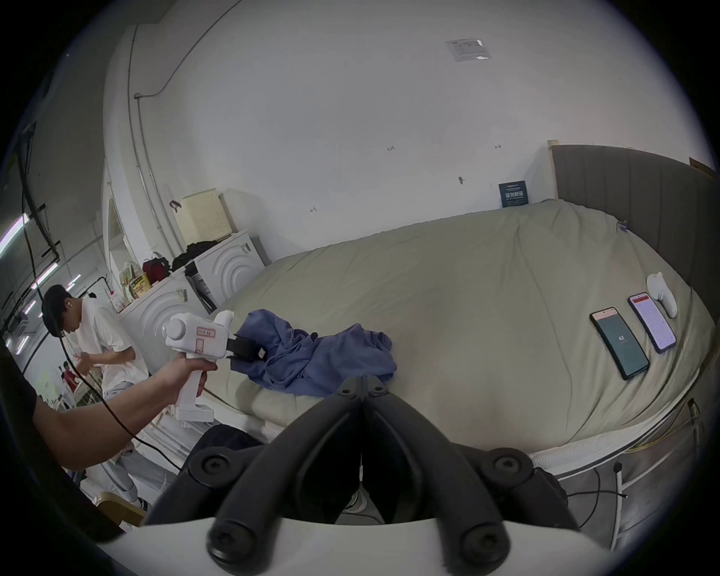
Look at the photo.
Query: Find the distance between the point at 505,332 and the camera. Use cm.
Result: The distance from the camera to the point at 505,332 is 33 cm.
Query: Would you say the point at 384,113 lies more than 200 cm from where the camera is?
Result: No.
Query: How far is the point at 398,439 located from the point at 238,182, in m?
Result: A string stretched from the point at 398,439 to the point at 238,182 would measure 1.98 m.
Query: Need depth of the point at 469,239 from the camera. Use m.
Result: The point at 469,239 sits 0.71 m from the camera.
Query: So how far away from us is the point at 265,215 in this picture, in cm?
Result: The point at 265,215 is at a depth of 156 cm.
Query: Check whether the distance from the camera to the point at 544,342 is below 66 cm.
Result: Yes.
